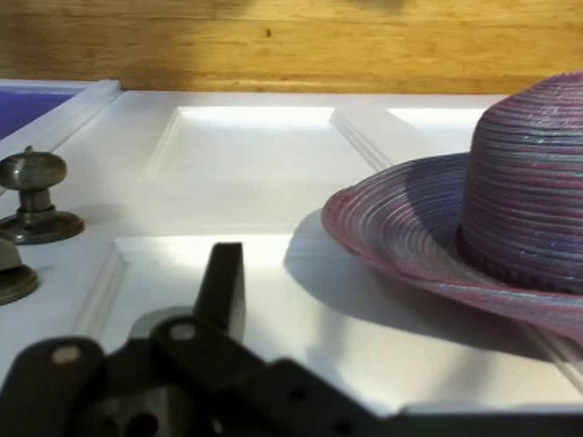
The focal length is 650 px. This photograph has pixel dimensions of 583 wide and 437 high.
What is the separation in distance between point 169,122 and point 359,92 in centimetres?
56.8

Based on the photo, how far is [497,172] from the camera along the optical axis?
0.401 m

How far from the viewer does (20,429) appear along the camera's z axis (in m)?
0.093

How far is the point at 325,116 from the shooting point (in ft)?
3.955

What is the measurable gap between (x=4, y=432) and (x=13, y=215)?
1.530ft

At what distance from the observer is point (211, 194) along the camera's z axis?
0.647 metres

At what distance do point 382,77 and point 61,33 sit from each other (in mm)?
690

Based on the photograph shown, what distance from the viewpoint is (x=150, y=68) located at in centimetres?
137.9

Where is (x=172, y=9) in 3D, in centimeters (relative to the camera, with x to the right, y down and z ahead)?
(-24.8, -43.6, 134.4)

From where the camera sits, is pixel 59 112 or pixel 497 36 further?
pixel 497 36

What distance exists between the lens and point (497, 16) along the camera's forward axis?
1.448 meters

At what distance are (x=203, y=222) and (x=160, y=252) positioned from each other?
5.9 centimetres

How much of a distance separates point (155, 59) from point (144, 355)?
4.381 feet

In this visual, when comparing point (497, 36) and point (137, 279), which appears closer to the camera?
point (137, 279)

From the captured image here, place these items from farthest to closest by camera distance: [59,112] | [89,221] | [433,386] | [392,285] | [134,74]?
[134,74]
[59,112]
[89,221]
[392,285]
[433,386]

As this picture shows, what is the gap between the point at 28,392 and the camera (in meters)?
0.100

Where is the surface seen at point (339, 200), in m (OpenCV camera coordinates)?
(0.037, -0.014, 0.502)

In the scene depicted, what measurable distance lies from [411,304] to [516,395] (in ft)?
0.364

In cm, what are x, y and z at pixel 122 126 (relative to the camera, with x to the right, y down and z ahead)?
(-26.1, -14.2, 100.6)

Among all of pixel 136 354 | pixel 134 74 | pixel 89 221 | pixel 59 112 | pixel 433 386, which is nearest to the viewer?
pixel 136 354

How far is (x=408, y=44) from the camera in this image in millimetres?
1441

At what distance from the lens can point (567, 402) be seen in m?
0.333

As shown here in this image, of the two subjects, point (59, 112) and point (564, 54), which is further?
point (564, 54)
